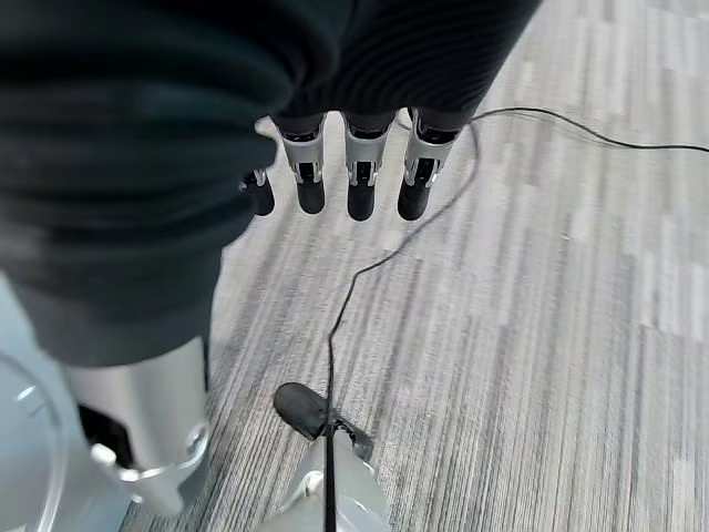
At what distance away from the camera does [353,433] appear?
22.55 inches

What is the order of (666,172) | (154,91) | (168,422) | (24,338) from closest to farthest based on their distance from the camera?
(154,91) → (168,422) → (24,338) → (666,172)

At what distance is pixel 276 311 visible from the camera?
637 millimetres

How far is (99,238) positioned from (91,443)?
0.165ft

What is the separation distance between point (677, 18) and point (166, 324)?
1.303 meters

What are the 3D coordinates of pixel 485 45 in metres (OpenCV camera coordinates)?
(0.032, -0.051, 0.077)

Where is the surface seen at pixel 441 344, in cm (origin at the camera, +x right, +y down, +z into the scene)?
(18.2, 11.1, 61.8)

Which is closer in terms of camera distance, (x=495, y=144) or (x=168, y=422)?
(x=168, y=422)

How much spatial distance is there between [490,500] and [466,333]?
0.264 meters

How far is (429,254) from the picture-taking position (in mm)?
667

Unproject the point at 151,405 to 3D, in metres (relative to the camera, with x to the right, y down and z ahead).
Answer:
(-0.037, 0.025, 0.069)

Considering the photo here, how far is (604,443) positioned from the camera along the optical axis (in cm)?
56.9

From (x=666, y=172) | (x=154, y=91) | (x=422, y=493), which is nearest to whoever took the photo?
(x=154, y=91)

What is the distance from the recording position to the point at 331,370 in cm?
60.5

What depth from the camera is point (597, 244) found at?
0.666 meters

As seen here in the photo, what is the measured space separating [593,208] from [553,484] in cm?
50.8

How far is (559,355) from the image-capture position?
0.610m

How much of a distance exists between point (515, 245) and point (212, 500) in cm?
68.5

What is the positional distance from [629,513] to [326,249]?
2.145ft

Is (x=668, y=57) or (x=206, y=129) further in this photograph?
(x=668, y=57)

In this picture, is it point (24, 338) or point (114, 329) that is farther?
point (24, 338)

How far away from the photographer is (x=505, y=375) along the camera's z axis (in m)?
0.603

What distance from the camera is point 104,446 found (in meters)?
0.073
